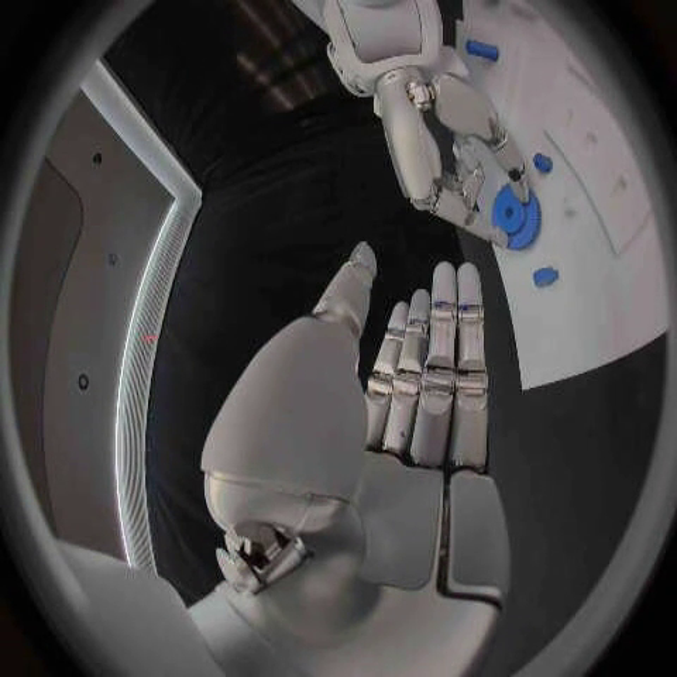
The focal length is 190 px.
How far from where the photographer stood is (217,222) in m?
1.196

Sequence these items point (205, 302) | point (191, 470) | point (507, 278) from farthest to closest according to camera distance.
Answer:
1. point (205, 302)
2. point (191, 470)
3. point (507, 278)

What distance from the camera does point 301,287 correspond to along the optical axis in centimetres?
84.6

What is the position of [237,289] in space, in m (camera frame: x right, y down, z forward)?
(-0.548, -0.215, 0.929)

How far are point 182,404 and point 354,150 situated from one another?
1.612 metres

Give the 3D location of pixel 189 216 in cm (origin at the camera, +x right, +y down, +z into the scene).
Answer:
(-133.3, -87.2, 126.3)

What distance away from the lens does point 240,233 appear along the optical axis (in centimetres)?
107.1

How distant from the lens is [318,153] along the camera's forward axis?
1.153 m

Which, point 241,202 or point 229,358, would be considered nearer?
point 229,358

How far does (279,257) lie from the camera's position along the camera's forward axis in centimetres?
92.7

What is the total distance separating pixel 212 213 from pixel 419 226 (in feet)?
5.087

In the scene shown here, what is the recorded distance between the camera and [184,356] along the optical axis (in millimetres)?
887

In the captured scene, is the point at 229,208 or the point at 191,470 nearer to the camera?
the point at 191,470

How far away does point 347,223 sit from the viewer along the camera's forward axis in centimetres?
89.0

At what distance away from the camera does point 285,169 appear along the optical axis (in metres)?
1.176

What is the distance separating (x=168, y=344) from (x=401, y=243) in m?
1.412

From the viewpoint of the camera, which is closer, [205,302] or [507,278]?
[507,278]

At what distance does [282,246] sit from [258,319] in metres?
0.340

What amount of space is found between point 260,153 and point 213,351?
4.646ft

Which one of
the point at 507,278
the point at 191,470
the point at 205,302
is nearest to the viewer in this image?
the point at 507,278

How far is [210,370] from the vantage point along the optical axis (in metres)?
0.822

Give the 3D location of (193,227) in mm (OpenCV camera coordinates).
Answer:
(-1278, -782, 1288)

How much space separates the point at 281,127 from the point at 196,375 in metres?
1.590
